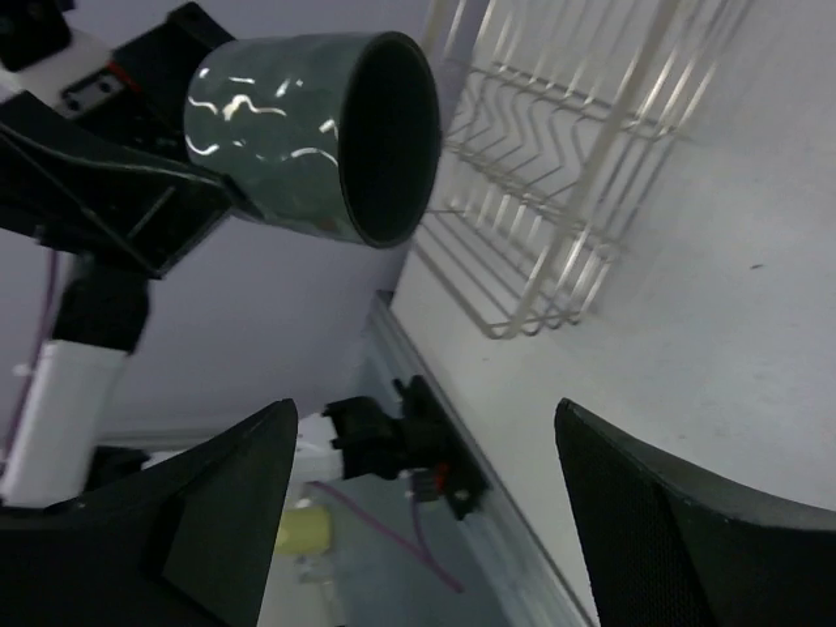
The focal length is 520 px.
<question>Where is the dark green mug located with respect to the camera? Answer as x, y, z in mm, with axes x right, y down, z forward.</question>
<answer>(-39, -72, 186)</answer>
